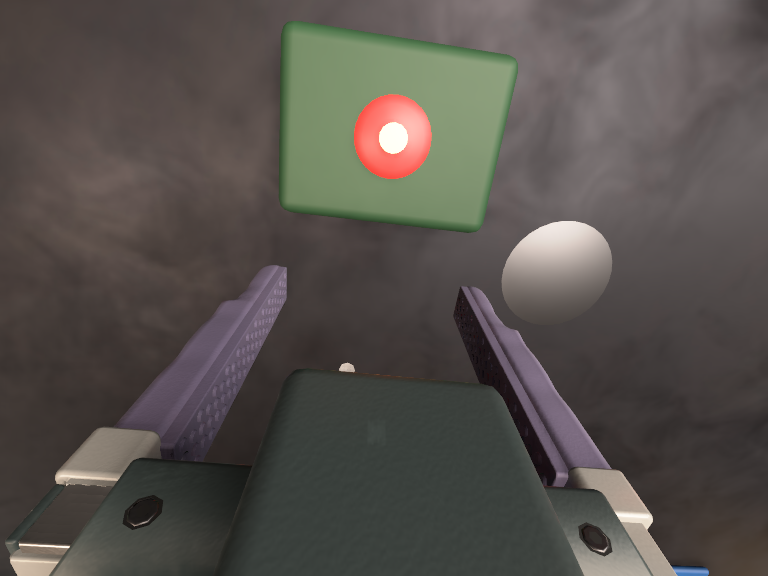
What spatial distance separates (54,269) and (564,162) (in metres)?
0.367

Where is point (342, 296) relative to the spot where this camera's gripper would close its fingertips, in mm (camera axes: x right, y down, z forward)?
(-27, 5, 102)

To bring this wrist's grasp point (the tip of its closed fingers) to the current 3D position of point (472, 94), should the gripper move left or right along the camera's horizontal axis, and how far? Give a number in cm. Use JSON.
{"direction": "right", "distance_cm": 5.4}

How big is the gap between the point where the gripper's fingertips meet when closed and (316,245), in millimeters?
102

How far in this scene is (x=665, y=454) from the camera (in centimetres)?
34.7

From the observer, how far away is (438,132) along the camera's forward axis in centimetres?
20.0

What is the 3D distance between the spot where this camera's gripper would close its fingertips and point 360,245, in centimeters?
9.4

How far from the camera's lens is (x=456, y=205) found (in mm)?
215

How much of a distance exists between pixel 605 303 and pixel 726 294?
0.321 feet

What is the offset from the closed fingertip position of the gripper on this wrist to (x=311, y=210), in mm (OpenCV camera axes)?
(-39, -49, 46)

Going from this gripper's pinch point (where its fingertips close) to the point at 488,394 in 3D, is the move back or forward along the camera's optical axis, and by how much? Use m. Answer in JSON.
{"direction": "back", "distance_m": 0.120}

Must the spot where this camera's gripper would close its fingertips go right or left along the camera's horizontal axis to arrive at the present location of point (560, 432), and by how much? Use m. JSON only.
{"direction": "right", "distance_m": 0.049}

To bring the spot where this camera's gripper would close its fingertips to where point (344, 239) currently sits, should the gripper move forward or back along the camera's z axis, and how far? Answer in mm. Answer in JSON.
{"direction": "forward", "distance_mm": 85}

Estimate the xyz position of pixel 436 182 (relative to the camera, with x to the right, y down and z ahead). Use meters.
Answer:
(0.031, -0.063, 0.210)

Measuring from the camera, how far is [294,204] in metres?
0.212

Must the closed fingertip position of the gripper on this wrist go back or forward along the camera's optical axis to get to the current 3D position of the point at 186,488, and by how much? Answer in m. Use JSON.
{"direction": "back", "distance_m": 0.115}

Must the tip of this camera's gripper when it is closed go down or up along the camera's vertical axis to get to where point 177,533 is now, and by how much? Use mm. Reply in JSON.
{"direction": "down", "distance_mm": 31}

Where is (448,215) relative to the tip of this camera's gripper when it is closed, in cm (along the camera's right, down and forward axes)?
(4.5, -4.7, 4.9)

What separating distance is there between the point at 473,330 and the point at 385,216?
0.338ft

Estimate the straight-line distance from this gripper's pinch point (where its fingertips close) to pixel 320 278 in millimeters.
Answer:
105
